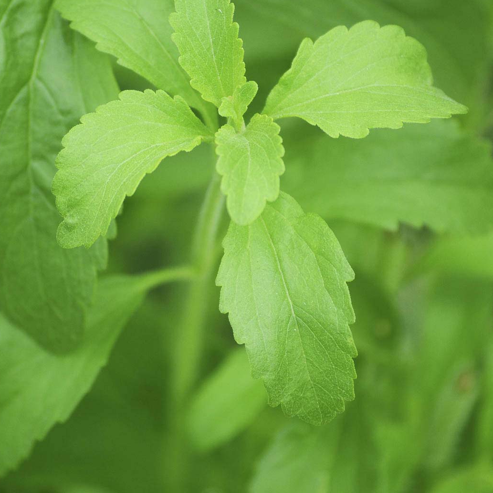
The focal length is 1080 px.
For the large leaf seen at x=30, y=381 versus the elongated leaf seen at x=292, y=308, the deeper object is the large leaf.
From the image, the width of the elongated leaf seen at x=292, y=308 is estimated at 0.015 metres.
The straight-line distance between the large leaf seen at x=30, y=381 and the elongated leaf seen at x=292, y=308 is 0.054 metres.
